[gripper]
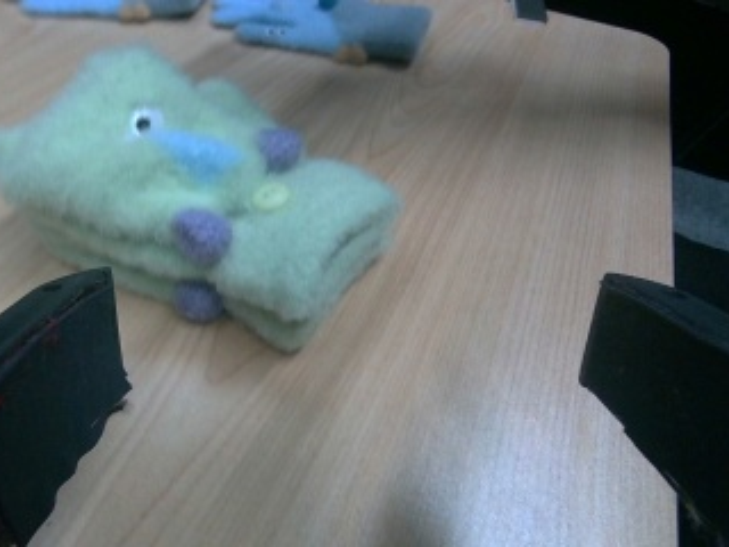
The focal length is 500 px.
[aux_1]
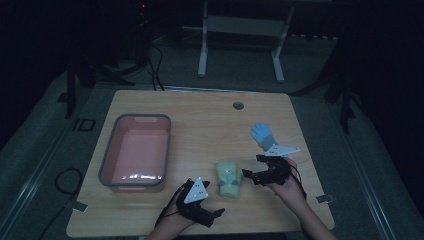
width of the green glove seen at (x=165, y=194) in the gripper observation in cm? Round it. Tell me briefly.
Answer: 10 cm
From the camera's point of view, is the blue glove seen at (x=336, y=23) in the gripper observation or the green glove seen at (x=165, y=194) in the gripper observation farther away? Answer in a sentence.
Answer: The blue glove is farther.
